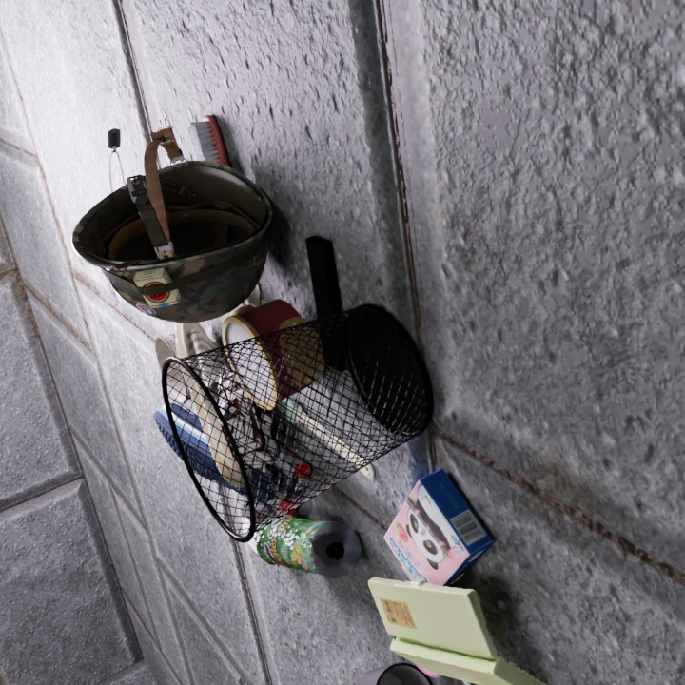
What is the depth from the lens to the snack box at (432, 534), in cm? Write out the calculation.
Edge pixels: (415, 482), (473, 565)
Physical span parallel to the image plane ≈ 10.3 cm
Span in the image = √((473 − 415)² + (565 − 482)²) = 101 px
Focal length ≈ 870 px
Distance = focal length × physical span ÷ span in the image = 870 × 10.3 ÷ 101 = 88.7 cm
